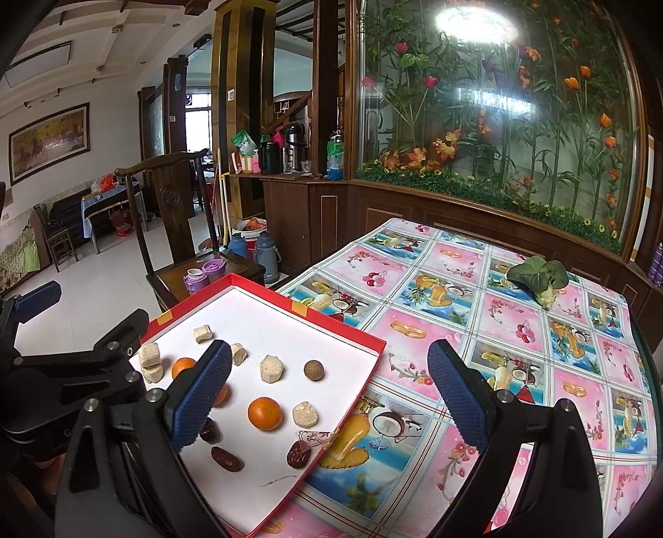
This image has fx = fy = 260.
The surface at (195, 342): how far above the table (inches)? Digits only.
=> 0.7
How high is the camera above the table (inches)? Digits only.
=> 9.7
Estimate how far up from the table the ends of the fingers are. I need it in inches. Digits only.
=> 5.8
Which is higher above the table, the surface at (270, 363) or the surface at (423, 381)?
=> surface at (270, 363)
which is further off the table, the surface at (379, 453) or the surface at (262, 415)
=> surface at (262, 415)
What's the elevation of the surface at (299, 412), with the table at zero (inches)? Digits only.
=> 0.8
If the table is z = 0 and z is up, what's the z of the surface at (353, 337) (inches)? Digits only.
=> 0.7
